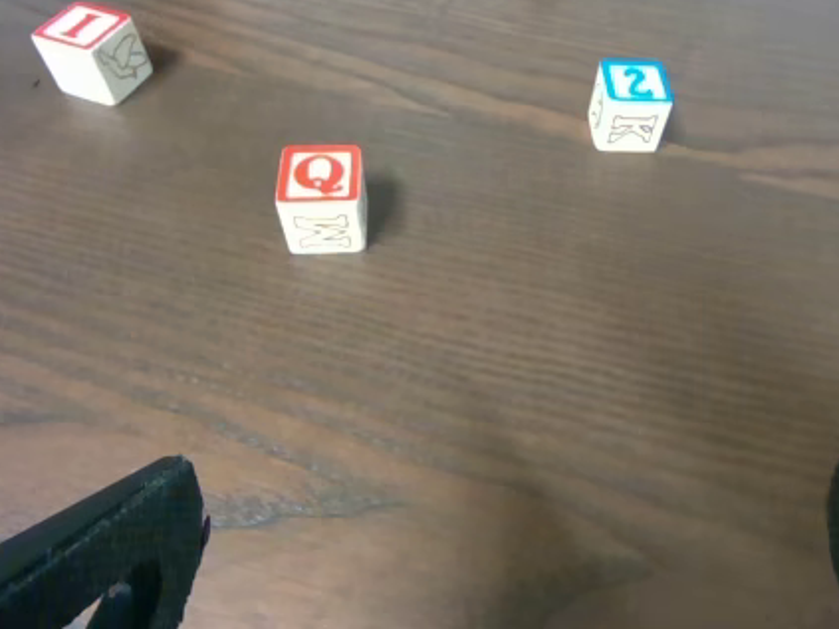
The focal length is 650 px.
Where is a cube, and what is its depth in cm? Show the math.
Pixel: (86, 40)
Opposite edges: (69, 6), (120, 100)
Size in pixels = √((120 - 69)² + (100 - 6)²) = 107 px
Physical size ≈ 4.5 cm
Distance from the camera = focal length · physical size / size in pixels = 650 · 4.5 / 107 = 27.3 cm
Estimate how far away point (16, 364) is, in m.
0.22
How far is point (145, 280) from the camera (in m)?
0.24
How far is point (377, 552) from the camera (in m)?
0.19
